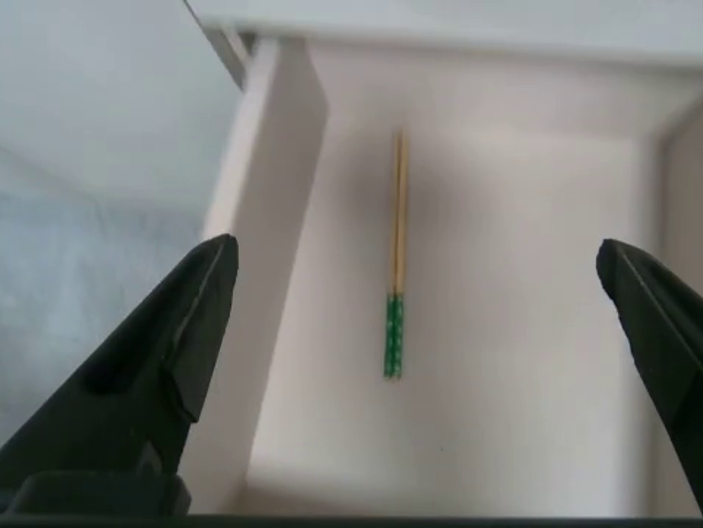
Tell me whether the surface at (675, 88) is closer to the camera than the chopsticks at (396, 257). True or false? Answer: True.
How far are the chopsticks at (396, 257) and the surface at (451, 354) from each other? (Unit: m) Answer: 0.100 meters.
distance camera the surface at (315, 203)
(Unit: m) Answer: 0.457 meters.
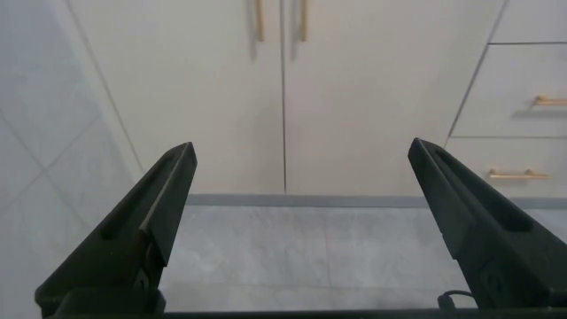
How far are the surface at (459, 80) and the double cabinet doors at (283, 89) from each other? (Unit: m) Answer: 0.371 meters.
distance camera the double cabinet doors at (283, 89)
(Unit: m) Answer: 0.628 meters.
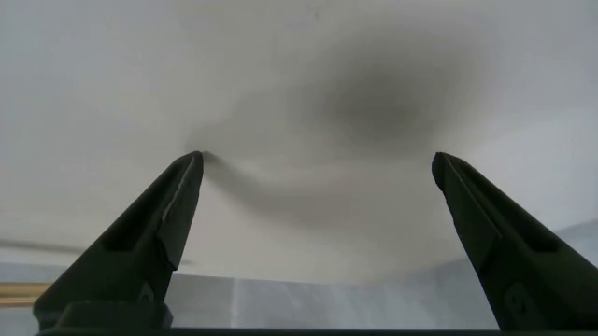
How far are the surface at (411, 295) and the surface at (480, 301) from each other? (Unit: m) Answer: 0.120 meters.
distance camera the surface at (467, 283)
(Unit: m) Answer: 0.551 meters.
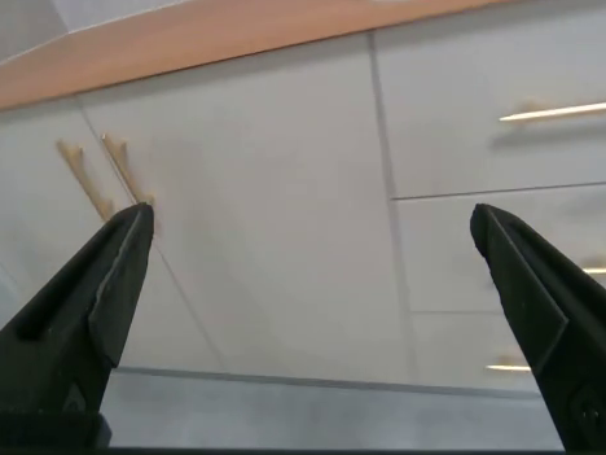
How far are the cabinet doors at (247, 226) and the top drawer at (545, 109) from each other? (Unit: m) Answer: 0.408 meters.
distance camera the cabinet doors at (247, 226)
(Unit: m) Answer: 0.640 meters.
